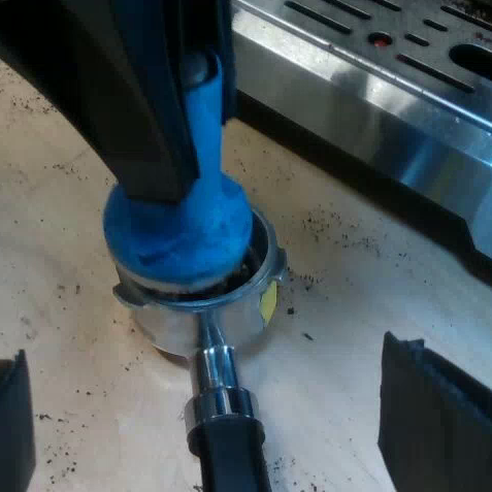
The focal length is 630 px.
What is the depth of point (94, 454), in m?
0.22
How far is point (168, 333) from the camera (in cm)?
22.1
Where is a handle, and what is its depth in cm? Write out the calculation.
Pixel: (226, 443)
Edges: (200, 459), (262, 451)
Span in pixels = sqrt((262 - 200)**2 + (459 - 451)**2) = 63 px
True span ~ 2.0 cm
Distance from the camera = focal length * true span / span in pixels = 630 * 2.0 / 63 = 20.0 cm
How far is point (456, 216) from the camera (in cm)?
26.1
